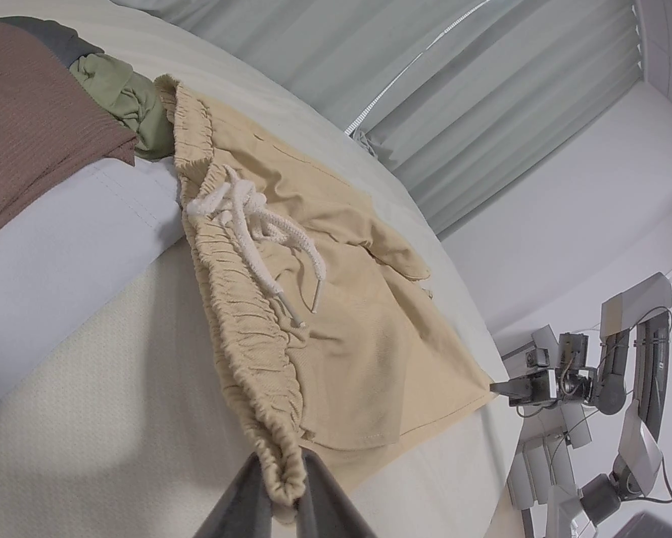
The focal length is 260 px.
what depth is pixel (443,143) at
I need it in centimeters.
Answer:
156.2 cm
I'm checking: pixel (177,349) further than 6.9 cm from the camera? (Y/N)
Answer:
Y
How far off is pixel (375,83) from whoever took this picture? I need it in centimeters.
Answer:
115.7 cm
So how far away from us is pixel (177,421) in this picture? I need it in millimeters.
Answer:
90 mm
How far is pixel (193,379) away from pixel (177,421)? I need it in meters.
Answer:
0.023 m
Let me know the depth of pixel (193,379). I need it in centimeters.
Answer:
10.9 cm
